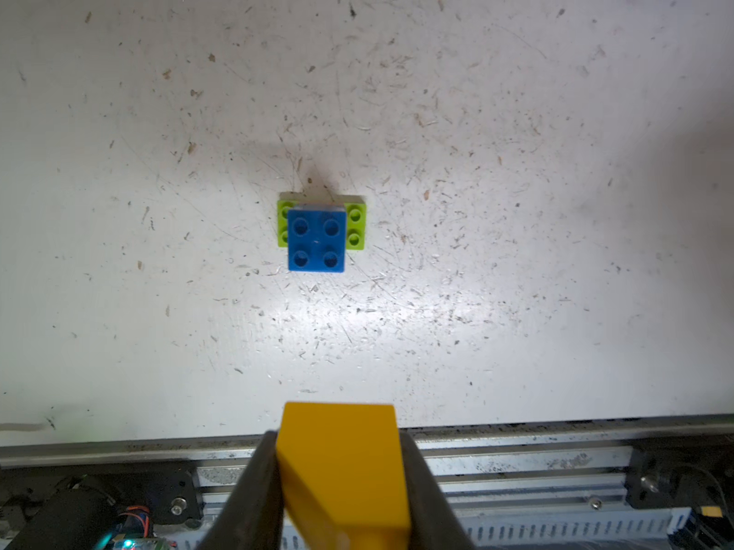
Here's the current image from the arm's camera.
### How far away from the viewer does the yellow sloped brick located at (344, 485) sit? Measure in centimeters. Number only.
7

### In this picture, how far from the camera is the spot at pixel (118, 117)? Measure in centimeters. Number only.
19

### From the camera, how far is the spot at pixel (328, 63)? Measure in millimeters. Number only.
199

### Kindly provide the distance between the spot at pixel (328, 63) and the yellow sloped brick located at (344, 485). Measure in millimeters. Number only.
218

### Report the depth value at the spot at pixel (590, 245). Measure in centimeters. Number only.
25

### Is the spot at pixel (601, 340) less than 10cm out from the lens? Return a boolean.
false

